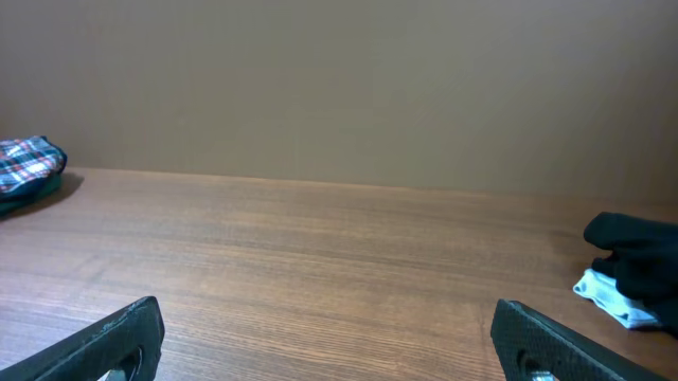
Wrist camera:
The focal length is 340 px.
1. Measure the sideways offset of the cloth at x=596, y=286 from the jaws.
right 10.9 in
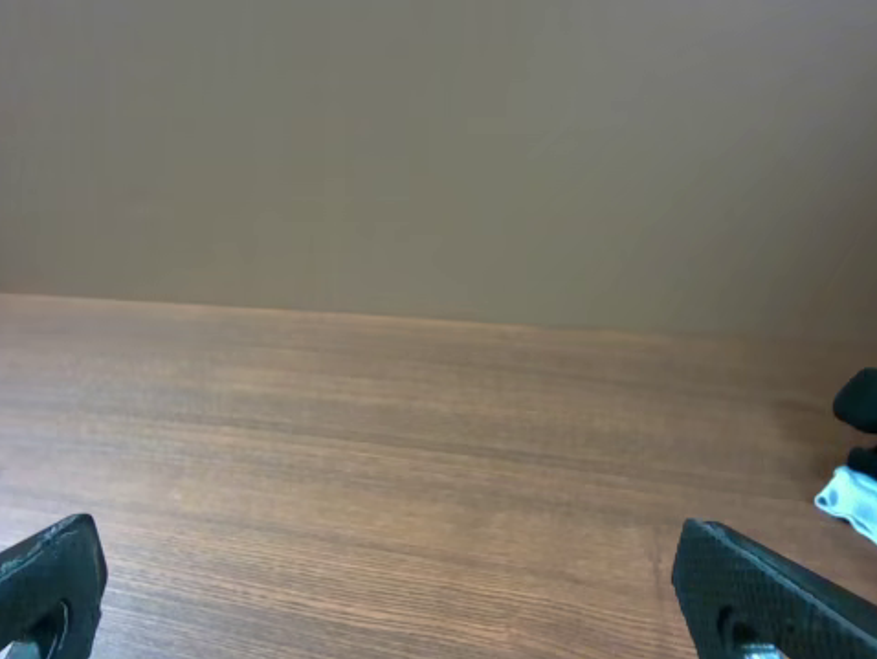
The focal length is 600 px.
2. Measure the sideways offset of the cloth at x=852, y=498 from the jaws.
right 10.8 in
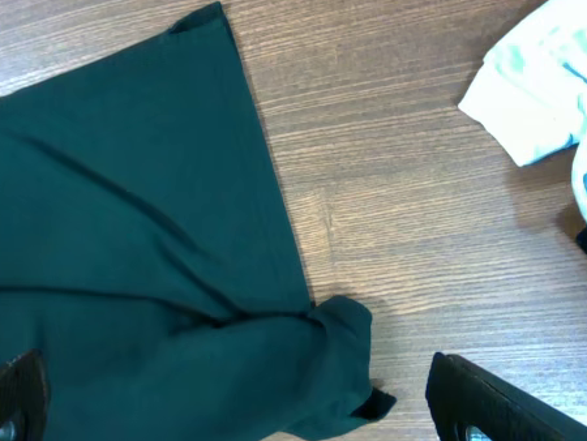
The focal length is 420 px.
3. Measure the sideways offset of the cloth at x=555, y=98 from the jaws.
right 7.2 in
